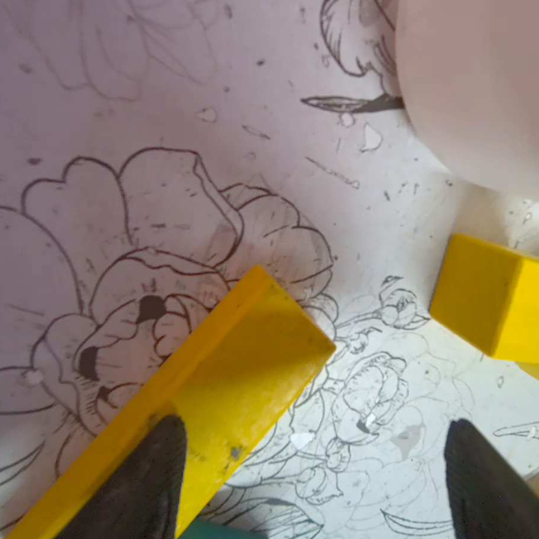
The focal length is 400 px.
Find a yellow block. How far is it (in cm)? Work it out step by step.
Location: (505, 300)
Endpoints: (486, 354), (519, 253)
Apparent size = √((519 - 486)² + (354 - 253)²) = 106 px
Physical size ≈ 2.9 cm
Depth = focal length · physical size / apparent size = 400 · 2.9 / 106 = 10.9 cm
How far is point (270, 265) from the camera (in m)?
0.115
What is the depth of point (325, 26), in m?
0.109
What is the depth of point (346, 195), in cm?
12.1
